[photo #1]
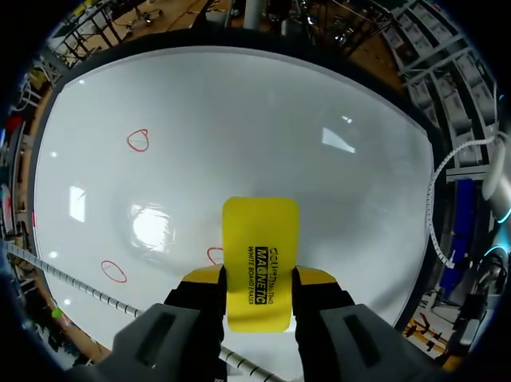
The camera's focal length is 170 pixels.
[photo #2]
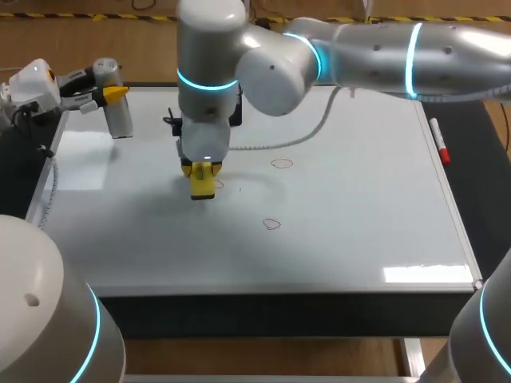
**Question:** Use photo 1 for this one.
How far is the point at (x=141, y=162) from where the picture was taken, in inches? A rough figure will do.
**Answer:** 6

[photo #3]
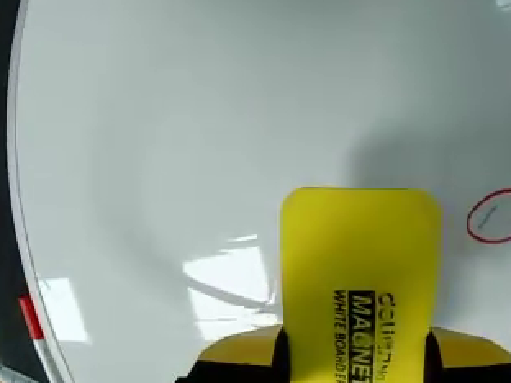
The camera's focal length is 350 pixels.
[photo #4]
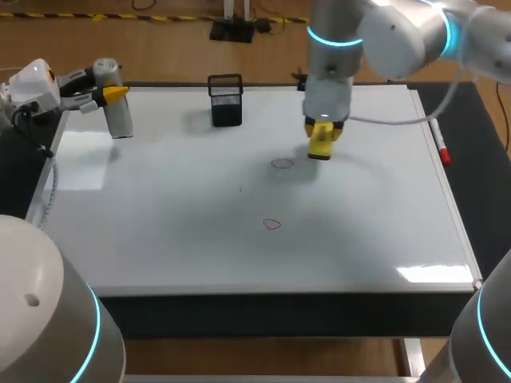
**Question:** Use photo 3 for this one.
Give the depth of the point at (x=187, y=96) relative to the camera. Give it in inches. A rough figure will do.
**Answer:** 8

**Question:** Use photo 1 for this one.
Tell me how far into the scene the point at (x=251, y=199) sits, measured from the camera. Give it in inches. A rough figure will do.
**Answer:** 4

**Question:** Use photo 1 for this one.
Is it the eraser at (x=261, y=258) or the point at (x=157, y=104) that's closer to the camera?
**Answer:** eraser at (x=261, y=258)

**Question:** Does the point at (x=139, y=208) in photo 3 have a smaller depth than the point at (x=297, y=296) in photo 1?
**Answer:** no

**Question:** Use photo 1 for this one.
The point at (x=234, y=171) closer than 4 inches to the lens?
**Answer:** no

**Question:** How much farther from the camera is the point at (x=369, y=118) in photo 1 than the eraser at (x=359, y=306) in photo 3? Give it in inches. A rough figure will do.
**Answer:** 4

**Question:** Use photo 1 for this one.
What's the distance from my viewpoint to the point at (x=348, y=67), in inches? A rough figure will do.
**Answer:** 7

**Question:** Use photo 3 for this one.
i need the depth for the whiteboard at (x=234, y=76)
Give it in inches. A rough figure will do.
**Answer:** 7

